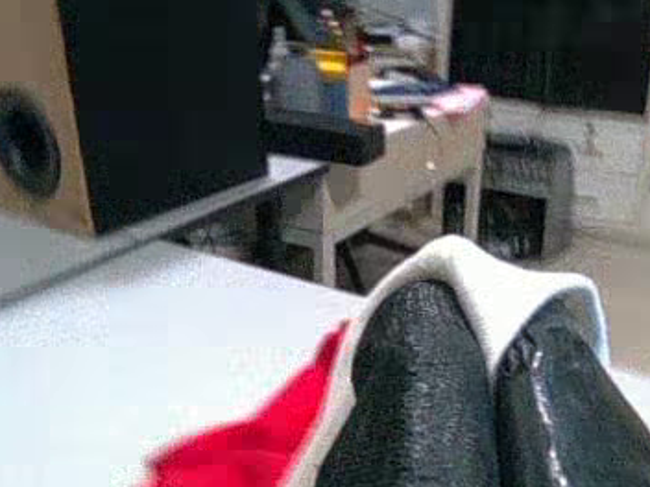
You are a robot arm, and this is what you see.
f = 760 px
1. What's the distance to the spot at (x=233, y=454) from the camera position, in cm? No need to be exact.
40 cm
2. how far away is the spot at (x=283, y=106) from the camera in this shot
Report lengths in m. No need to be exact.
1.13 m
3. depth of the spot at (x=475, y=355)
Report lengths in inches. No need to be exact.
3 in
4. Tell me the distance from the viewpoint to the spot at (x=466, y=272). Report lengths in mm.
87 mm
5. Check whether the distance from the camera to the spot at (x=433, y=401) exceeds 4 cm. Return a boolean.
True
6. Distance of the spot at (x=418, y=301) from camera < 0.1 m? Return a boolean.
True
